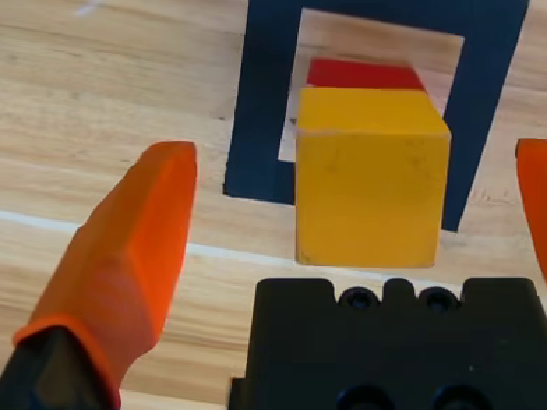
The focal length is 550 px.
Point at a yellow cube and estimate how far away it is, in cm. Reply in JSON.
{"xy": [371, 145], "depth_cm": 13.8}
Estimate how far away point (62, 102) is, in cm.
21.8
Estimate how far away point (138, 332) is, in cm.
10.0
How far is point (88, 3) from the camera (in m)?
0.204
